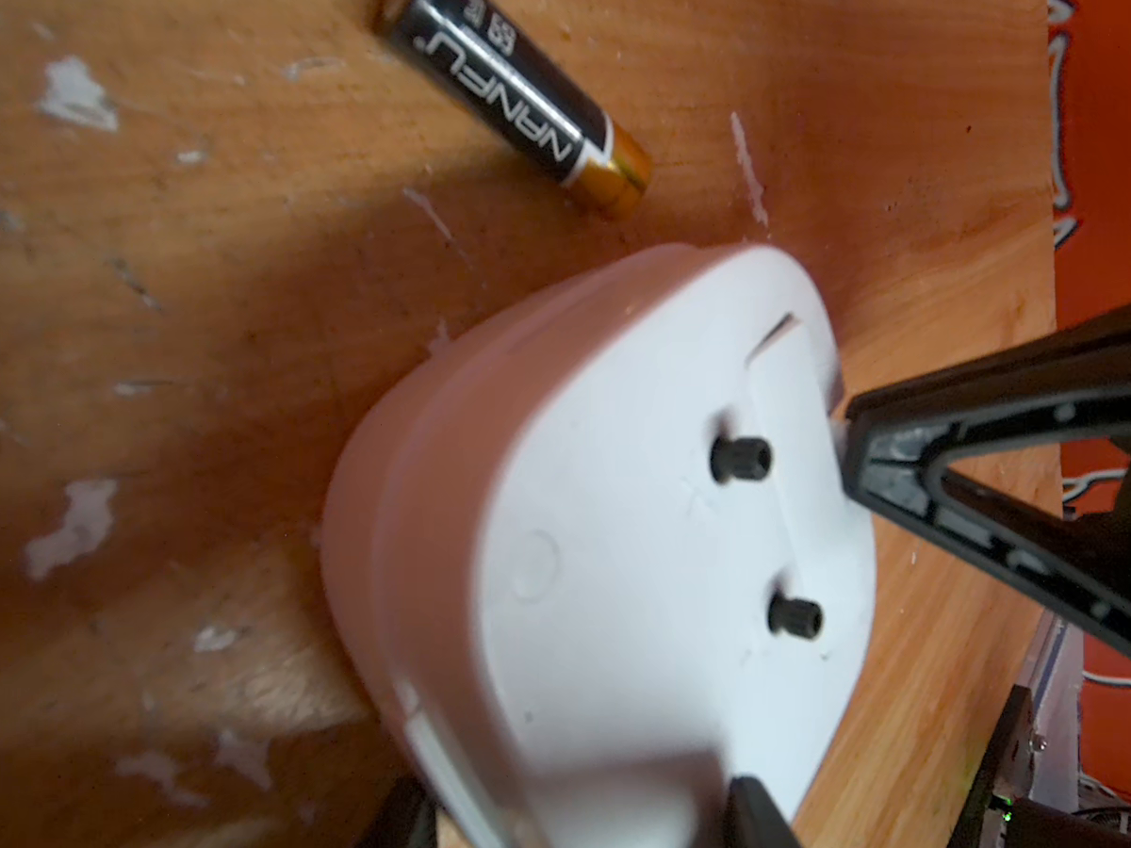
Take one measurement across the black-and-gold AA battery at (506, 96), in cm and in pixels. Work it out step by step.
Real size ≈ 1.3 cm
Opposite edges: (483, 121), (545, 56)
Size in the image = √((545 − 483)² + (121 − 56)²) = 90 px
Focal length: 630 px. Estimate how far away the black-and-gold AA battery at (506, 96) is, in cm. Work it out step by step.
Distance from the camera = focal length × real size / size in the image = 630 × 1.3 / 90 = 9.1 cm
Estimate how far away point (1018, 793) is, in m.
0.368
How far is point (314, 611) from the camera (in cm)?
8.9
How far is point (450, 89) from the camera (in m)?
0.096
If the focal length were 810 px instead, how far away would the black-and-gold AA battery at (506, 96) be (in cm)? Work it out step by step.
Distance from the camera = focal length × real size / size in the image = 810 × 1.3 / 90 = 11.7 cm
